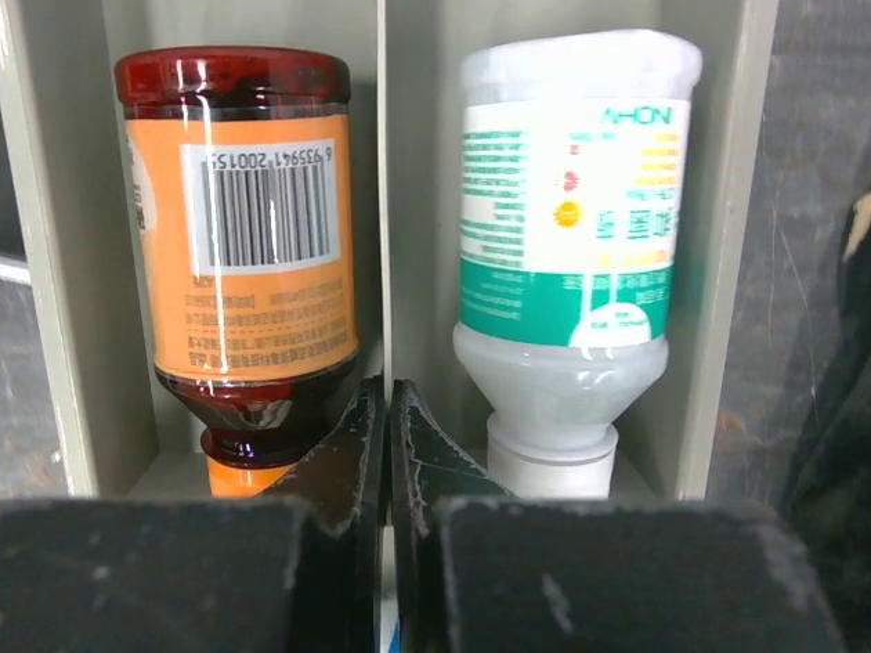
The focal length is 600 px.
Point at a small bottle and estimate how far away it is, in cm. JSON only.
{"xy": [579, 100], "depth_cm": 10.7}
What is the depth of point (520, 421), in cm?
13.0
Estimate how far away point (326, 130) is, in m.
0.112
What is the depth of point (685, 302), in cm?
13.6
